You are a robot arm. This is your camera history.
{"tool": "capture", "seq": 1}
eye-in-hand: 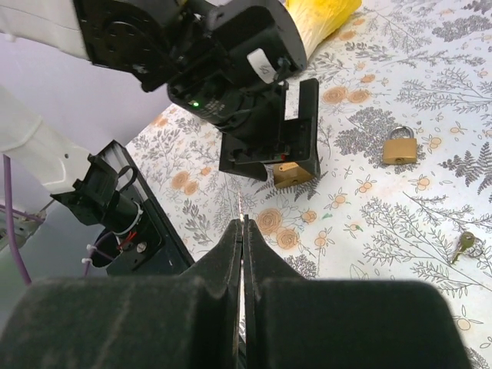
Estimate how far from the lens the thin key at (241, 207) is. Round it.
Approx. 0.44 m.
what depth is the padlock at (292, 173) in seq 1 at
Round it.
Approx. 0.41 m.
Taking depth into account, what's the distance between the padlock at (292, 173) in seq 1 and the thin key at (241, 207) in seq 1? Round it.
Approx. 0.09 m.
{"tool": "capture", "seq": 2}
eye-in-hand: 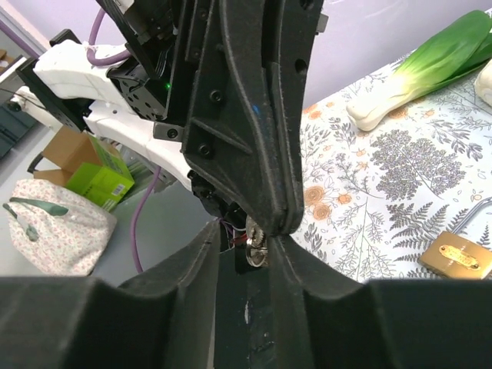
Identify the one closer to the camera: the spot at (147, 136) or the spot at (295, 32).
The spot at (295, 32).
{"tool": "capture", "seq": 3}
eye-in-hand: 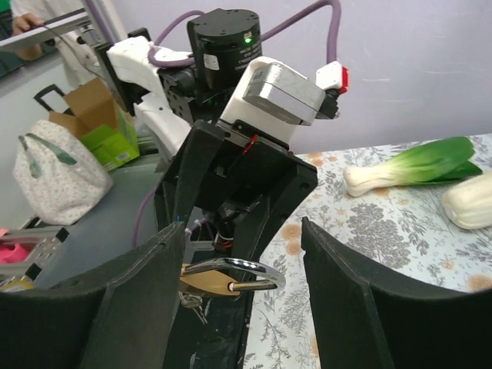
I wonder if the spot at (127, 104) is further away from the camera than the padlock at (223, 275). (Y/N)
Y.
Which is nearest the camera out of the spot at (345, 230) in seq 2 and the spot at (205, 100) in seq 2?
The spot at (205, 100) in seq 2.
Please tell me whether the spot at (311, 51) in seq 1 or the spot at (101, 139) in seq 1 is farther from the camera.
The spot at (101, 139) in seq 1.
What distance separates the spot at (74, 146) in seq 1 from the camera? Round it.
Approx. 0.42 m.
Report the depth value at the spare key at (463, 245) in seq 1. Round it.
Approx. 0.28 m.
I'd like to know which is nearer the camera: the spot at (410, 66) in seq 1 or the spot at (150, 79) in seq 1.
The spot at (150, 79) in seq 1.
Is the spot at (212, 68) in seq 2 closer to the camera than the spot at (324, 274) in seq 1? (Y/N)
Y.
